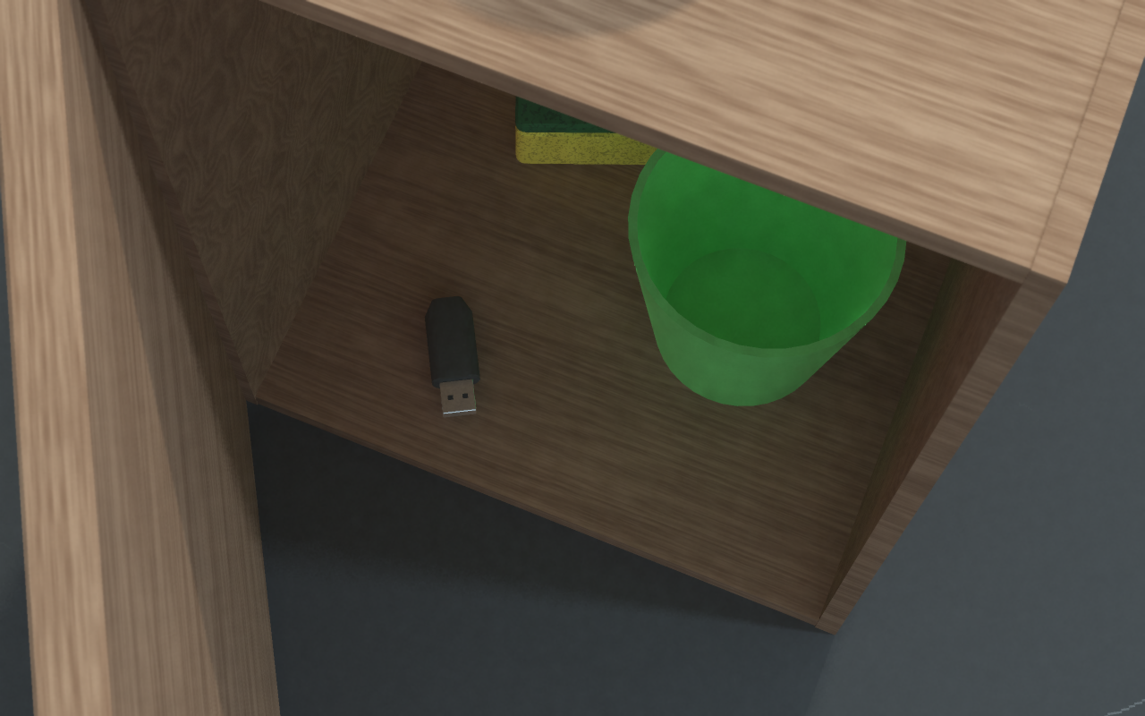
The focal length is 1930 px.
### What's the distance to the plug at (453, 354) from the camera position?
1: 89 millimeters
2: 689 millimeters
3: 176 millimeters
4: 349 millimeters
2: 689 millimeters

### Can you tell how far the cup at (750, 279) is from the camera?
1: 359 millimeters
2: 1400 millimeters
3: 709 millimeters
3: 709 millimeters

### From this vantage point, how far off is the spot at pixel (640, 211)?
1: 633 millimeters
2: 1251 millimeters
1: 633 millimeters

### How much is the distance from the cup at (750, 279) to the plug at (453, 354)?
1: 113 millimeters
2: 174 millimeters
1: 113 millimeters

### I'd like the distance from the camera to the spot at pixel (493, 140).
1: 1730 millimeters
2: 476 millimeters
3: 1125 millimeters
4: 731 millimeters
4: 731 millimeters

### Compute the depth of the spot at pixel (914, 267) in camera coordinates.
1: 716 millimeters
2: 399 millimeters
1: 716 millimeters

